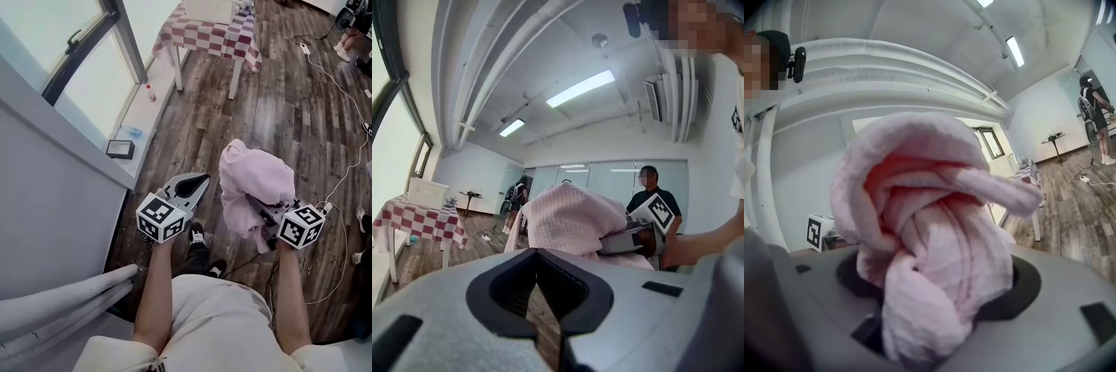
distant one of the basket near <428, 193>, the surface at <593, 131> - The surface at <593, 131>.
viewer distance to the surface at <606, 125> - 3.08 m.
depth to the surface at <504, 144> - 4.53 m.
